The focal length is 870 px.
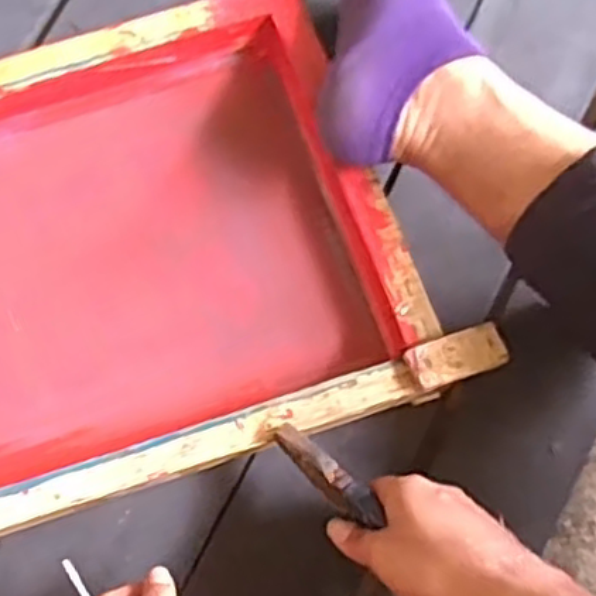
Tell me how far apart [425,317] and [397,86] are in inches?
6.35

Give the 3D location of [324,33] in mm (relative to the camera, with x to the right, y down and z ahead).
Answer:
(16, -216, 773)

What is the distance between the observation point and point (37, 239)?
0.678m

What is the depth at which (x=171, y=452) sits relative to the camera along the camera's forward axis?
595mm

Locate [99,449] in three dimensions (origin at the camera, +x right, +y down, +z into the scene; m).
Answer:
(-0.146, 0.112, 0.621)

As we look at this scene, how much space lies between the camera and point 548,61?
0.781 metres

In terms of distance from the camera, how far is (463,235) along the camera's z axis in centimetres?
71.7

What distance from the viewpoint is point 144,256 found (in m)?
0.684

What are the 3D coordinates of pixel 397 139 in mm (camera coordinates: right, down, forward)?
(65, -108, 653)

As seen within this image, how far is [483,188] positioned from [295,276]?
5.81 inches

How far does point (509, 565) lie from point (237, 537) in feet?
0.682

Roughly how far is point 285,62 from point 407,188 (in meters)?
0.143

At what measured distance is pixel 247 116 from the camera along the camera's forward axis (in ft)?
2.379

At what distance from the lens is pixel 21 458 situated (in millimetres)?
614

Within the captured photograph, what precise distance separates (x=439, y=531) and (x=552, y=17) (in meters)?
0.472

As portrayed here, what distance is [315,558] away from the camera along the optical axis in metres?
0.622

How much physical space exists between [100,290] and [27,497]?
7.17 inches

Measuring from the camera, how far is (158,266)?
682mm
